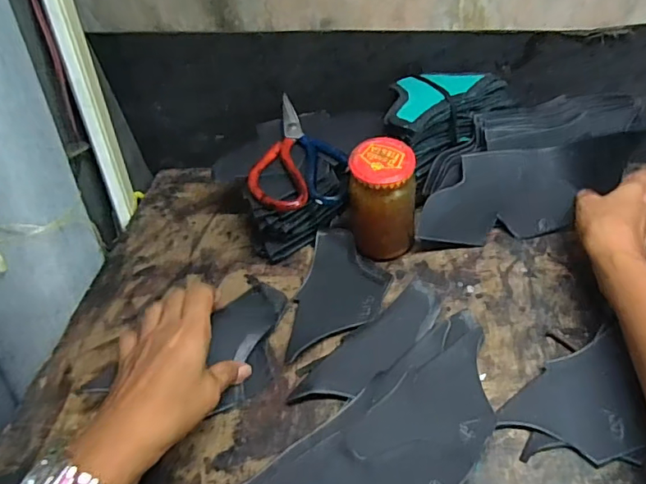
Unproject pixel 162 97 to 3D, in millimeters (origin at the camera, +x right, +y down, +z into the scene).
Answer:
(-204, -190, 661)

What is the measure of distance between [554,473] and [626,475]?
5.0cm

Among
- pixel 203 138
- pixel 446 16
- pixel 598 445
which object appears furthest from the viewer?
pixel 203 138

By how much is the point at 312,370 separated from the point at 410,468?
0.377 feet

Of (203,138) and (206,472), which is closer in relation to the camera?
(206,472)

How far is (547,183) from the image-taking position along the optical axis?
48.8 centimetres

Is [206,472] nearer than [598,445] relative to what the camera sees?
No

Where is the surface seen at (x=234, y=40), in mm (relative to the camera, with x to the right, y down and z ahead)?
(-102, -238, 582)

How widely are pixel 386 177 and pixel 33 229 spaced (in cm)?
31.2

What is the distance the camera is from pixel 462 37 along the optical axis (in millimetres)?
516

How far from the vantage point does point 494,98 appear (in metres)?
0.508

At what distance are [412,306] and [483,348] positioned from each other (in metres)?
0.071

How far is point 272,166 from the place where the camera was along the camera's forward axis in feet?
1.719

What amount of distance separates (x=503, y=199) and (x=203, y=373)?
0.329 meters

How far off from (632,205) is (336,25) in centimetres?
36.1

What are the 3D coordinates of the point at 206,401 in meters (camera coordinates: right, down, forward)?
(-0.078, 0.108, 0.371)

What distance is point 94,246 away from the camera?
21.12 inches

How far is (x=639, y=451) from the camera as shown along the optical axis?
34.9 cm

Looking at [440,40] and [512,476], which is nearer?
[512,476]

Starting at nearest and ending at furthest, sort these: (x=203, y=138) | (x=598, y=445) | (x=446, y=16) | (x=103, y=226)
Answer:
(x=598, y=445), (x=446, y=16), (x=103, y=226), (x=203, y=138)

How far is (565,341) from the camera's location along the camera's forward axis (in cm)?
41.5

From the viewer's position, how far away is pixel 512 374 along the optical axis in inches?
16.02

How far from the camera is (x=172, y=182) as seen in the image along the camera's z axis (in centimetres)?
63.9
